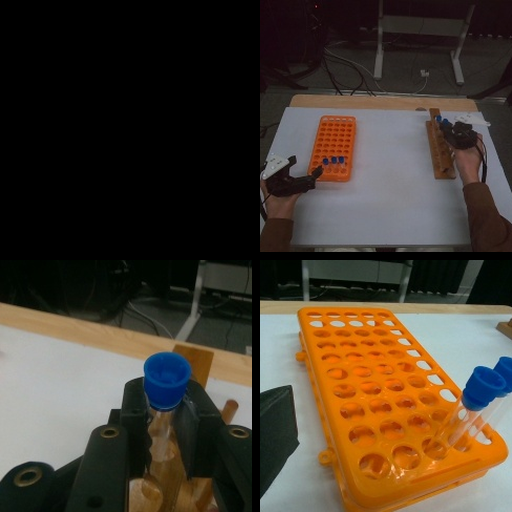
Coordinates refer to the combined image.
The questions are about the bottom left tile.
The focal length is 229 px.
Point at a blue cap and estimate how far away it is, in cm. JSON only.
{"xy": [167, 381], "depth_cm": 7.9}
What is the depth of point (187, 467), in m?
0.083
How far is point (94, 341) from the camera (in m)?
0.402
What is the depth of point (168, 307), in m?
1.832
